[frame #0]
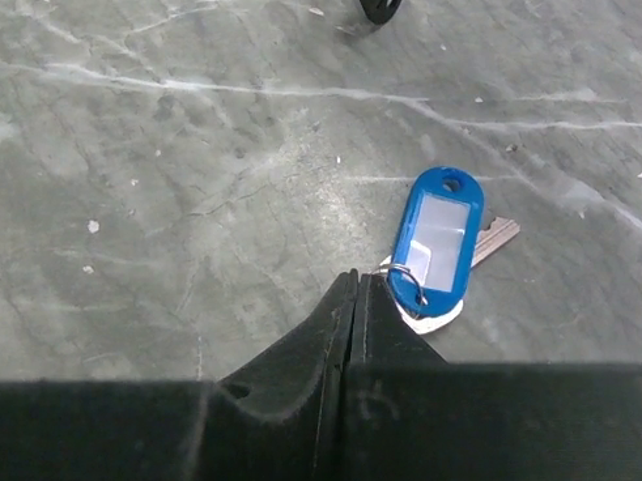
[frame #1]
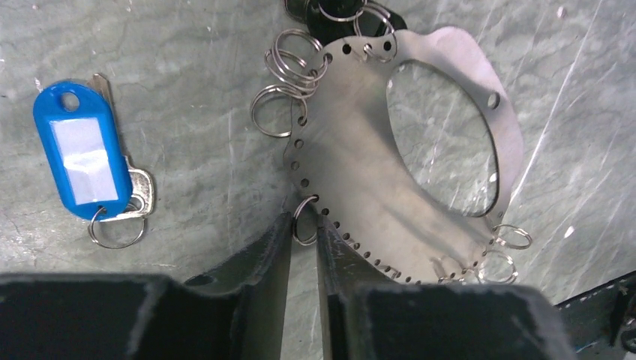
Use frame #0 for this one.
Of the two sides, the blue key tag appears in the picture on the right.
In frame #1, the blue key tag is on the left.
